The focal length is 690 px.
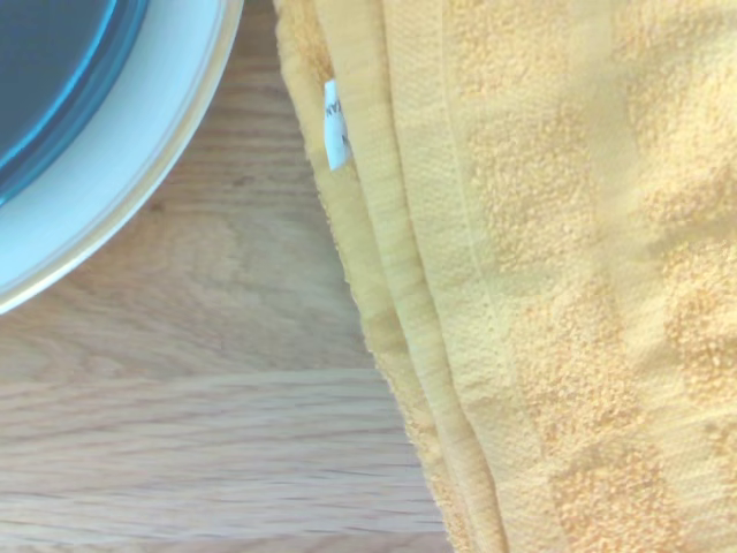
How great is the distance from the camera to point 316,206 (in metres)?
0.23

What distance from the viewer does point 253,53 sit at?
22.8 cm

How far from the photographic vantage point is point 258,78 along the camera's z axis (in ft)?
0.75

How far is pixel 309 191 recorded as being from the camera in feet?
0.75

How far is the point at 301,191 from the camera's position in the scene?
0.23 meters

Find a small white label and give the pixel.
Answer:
(336, 123)

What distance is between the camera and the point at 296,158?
22.8cm
